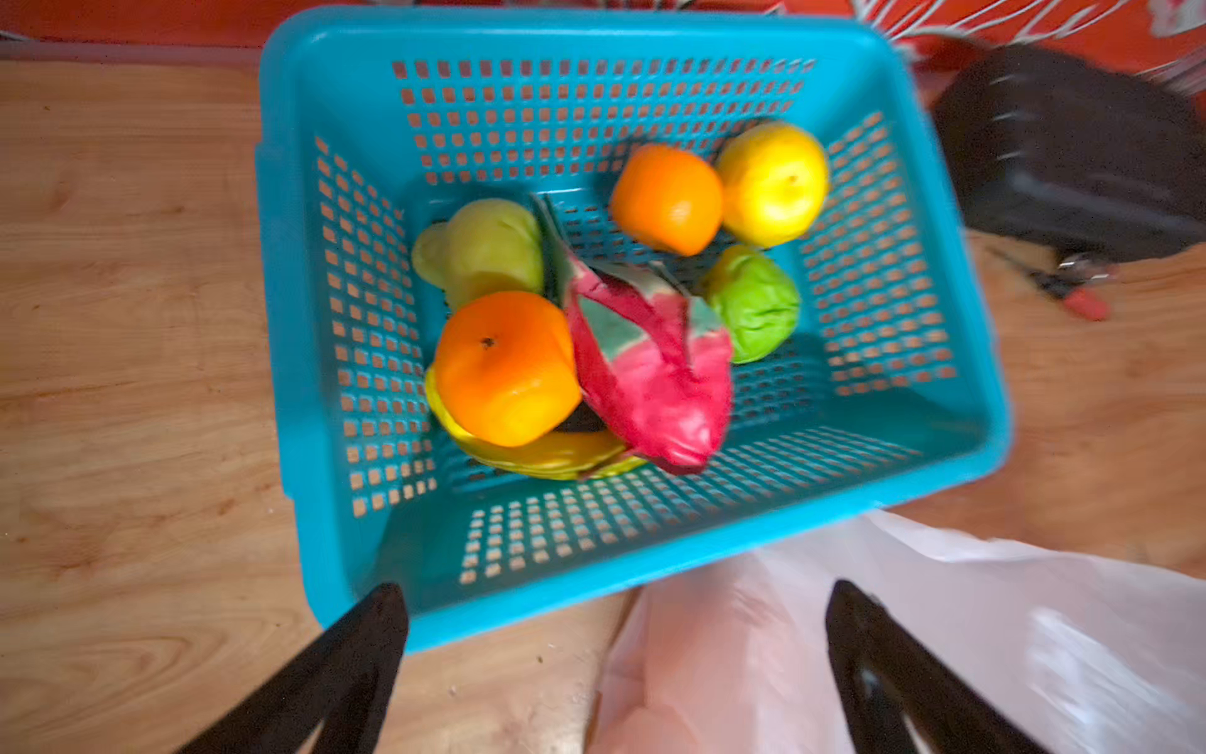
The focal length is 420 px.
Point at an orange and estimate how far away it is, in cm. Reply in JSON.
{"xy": [668, 197], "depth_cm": 25.9}
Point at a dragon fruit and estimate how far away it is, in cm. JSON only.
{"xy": [651, 338], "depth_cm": 22.2}
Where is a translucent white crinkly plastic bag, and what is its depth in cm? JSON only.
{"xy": [1074, 637], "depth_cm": 17.9}
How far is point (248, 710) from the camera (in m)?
0.061
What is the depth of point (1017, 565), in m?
0.202
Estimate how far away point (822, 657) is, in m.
0.199
